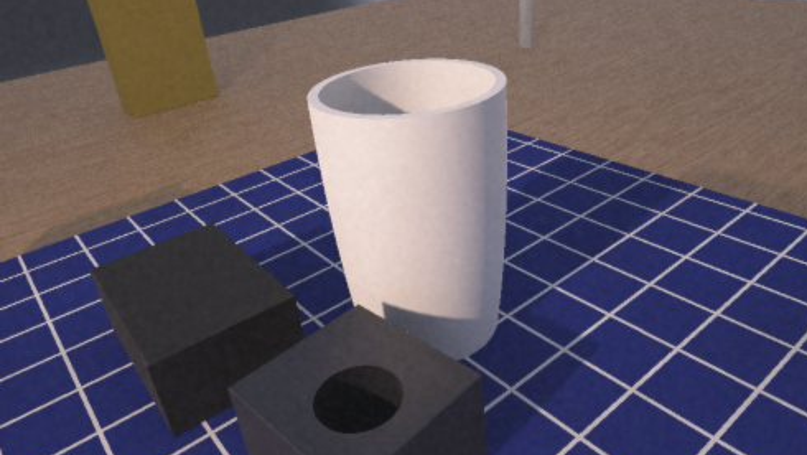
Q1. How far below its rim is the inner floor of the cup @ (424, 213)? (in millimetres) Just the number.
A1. 123

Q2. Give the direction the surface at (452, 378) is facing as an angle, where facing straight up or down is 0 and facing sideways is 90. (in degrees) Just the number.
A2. 0

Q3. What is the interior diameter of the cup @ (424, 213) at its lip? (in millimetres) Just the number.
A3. 75

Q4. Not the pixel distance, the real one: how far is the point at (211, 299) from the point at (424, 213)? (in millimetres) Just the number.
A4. 111

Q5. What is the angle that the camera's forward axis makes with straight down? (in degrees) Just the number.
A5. 61

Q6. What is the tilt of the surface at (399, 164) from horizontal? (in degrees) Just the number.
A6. 89

